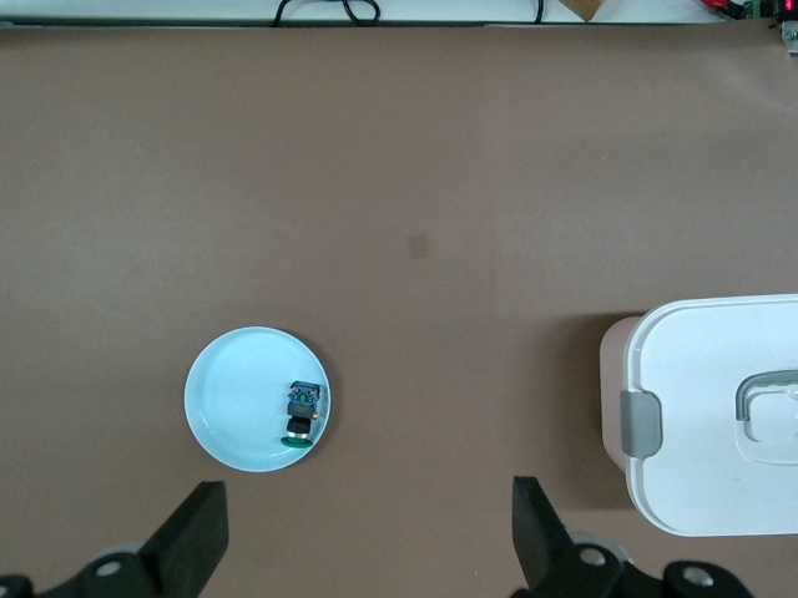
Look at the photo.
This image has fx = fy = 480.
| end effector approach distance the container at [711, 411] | 29.8 cm |
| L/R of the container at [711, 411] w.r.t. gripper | right |
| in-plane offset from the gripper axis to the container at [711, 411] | right by 31.0 cm, down by 6.9 cm |
